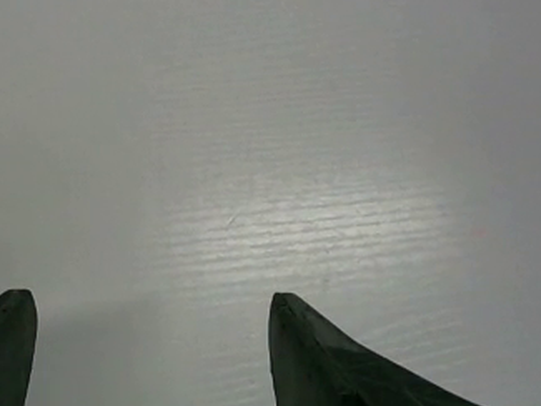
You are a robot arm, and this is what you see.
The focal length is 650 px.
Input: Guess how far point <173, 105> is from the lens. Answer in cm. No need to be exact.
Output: Roughly 26 centimetres
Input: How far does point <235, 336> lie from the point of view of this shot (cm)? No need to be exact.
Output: Roughly 25 centimetres
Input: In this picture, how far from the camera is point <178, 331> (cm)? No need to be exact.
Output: Roughly 24 centimetres
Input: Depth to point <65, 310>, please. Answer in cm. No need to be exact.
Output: Roughly 23 centimetres
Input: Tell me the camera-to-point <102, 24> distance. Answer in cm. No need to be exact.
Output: Roughly 25 centimetres
